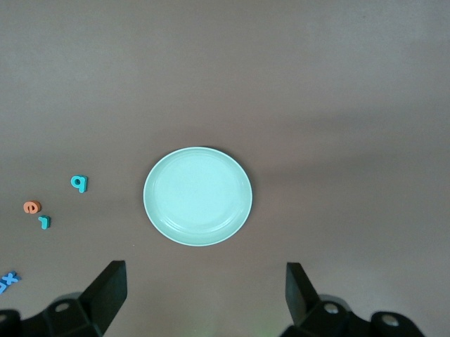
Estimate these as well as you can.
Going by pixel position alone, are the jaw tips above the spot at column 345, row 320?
Yes

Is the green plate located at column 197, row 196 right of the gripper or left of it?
Left

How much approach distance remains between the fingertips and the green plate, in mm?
Approx. 355 millimetres

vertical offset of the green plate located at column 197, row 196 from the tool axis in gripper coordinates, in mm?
Down 32 millimetres

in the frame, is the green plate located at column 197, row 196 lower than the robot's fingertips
No

